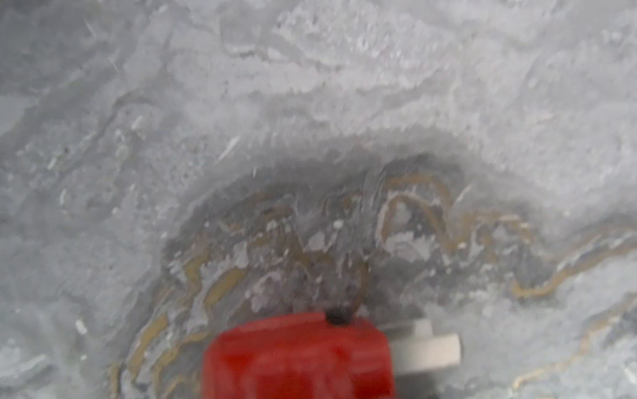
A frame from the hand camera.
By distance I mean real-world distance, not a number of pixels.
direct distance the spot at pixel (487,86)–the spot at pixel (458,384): 6.9 centimetres.
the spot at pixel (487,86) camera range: 9.1 centimetres.
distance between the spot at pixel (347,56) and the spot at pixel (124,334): 9.0 centimetres.
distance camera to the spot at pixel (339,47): 9.5 centimetres.
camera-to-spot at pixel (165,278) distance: 10.1 centimetres.
